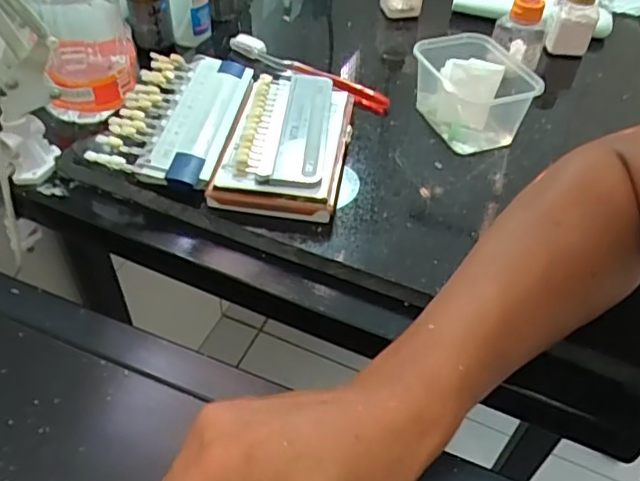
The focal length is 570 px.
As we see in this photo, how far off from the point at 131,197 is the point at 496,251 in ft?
0.947

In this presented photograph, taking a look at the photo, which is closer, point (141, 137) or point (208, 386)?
point (208, 386)

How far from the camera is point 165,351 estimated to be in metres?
0.426

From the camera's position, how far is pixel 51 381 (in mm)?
408

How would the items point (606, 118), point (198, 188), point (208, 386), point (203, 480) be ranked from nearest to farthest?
point (203, 480)
point (208, 386)
point (198, 188)
point (606, 118)

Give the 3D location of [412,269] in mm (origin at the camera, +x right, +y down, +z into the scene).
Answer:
(65, 20, 402)

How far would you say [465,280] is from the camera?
0.325m

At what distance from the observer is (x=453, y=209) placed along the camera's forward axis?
44.4 centimetres

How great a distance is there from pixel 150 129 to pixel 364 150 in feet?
0.588

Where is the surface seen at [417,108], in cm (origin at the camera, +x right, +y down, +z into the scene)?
(9.3, -12.5, 54.3)

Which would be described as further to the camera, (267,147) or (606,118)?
(606,118)

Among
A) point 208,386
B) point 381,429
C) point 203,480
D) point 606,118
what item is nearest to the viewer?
point 203,480

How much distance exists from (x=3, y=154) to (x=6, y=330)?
0.139 meters

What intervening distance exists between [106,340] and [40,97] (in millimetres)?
201

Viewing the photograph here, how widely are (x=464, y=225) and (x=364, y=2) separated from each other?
0.413 m

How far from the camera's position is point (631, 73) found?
0.615 m

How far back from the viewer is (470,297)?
310 millimetres

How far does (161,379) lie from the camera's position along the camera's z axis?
1.346ft

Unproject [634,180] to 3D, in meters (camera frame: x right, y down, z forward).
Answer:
(0.192, -0.037, 0.351)

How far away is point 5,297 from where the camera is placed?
453 millimetres

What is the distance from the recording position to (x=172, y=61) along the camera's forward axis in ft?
1.767

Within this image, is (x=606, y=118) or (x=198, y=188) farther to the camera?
(x=606, y=118)

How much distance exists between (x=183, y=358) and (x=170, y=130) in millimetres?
186
